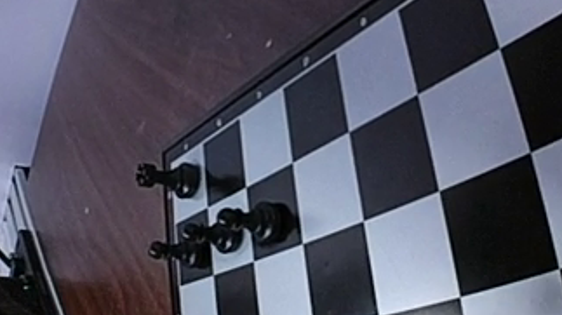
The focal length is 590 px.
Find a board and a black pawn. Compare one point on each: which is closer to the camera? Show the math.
Board: at (559, 164), depth ≈ 14.0 cm
Black pawn: at (181, 181), depth ≈ 27.2 cm
Comparison: 14.0 < 27.2
Closer: board
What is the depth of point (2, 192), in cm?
64.3
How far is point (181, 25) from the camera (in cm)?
36.1
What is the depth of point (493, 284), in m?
0.147
